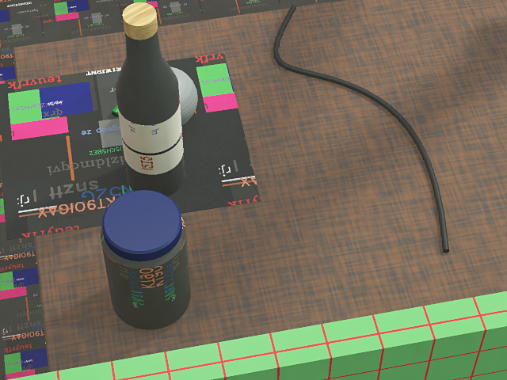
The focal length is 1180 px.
Operator: For this image, is the camera closer to the surface at (282, 24) or not, when compared with the bottle seen at (149, 108)? Yes or no?
Robot: no
Operator: What depth would a depth sensor at the camera report for the jar seen at (146, 259)?
Robot: approximately 40.3 inches
Operator: Of the surface at (403, 340) and the surface at (132, 119), which sits deeper in the scene?
Robot: the surface at (132, 119)
Operator: Who's farther from the camera here, the surface at (143, 302) or the surface at (108, 102)?
Robot: the surface at (108, 102)
Operator: What's the distance to the surface at (182, 211) from the camera position?
Robot: approximately 47.3 inches
Operator: Distance, the jar seen at (146, 259) to the bottle seen at (149, 108)?
Robot: approximately 6.2 inches
